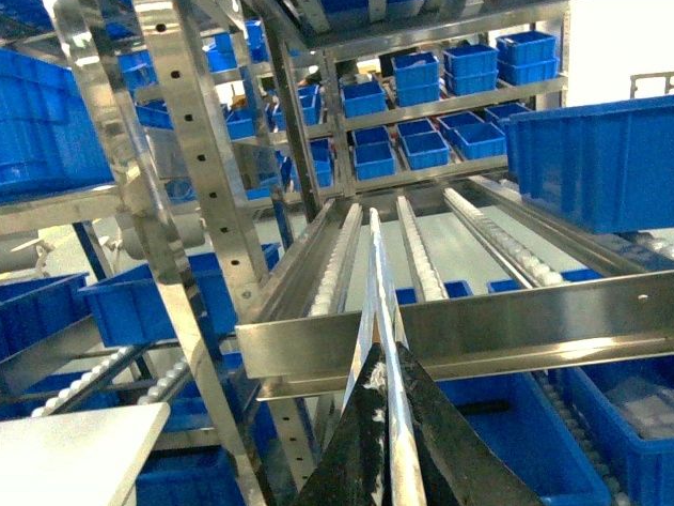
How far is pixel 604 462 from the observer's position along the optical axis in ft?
2.749

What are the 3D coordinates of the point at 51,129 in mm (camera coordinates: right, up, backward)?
(-393, 170, -603)

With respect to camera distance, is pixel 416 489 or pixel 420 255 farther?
pixel 420 255

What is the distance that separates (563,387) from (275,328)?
29.99 inches

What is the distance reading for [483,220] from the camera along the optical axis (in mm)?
910

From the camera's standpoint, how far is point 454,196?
1.191 meters

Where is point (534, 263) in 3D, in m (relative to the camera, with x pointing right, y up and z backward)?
(0.280, -0.015, -0.601)

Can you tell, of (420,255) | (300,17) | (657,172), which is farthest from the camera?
(300,17)

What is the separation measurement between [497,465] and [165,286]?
0.603 meters

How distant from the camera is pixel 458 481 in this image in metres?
0.060

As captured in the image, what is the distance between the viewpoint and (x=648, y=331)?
46.2 cm

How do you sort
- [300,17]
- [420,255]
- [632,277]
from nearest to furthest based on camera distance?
[632,277] < [420,255] < [300,17]

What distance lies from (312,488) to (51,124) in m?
0.702

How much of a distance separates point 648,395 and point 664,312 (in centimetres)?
62.3

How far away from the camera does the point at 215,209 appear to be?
58.1 centimetres

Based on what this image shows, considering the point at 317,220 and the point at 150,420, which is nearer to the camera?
the point at 150,420

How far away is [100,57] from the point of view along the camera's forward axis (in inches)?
19.21

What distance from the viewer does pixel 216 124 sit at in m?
0.557

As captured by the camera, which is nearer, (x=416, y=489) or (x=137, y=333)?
(x=416, y=489)

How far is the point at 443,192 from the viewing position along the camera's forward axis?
129.7 centimetres

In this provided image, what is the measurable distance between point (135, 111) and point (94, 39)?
0.277ft

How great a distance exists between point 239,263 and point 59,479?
1.181ft

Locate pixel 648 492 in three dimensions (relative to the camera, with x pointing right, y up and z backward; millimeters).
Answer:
(556, -428, -739)
